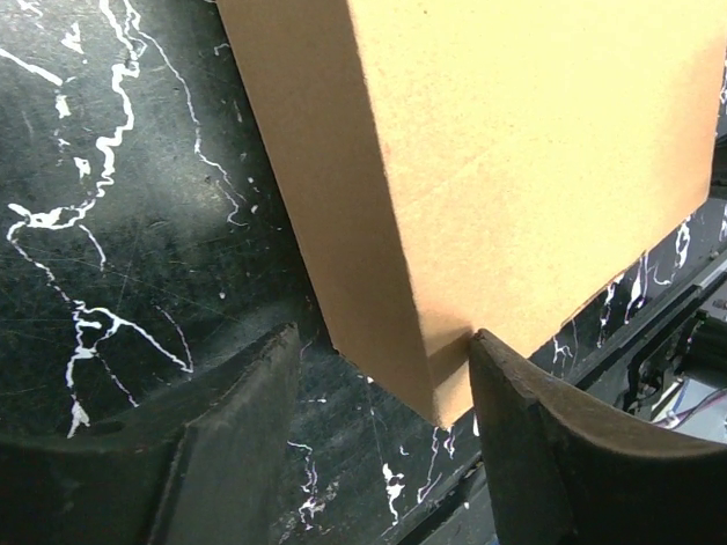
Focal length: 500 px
Prompt: Depth of the surface at (168, 227) from the viewer, in centimeters?
Response: about 14.7 cm

Prompt: Is the surface at (161, 390) nearer than 10 cm to the camera or not?
Response: nope

Prompt: the surface at (245, 397) or the surface at (204, 41) nearer to camera
Response: the surface at (245, 397)

Prompt: 10 cm — is the surface at (353, 528) closer than that to the camera?
Response: nope

Prompt: Estimate how far the surface at (245, 397) lies from the surface at (353, 528) in the physical scene. In centimeters, please.
Response: about 17.8 cm

Prompt: Please determine whether the surface at (540, 495) is closer to the camera than the surface at (471, 361).
Response: yep

Prompt: How far do you reckon the surface at (540, 495) is from the surface at (204, 41), in centimeters?
Response: about 13.6 cm

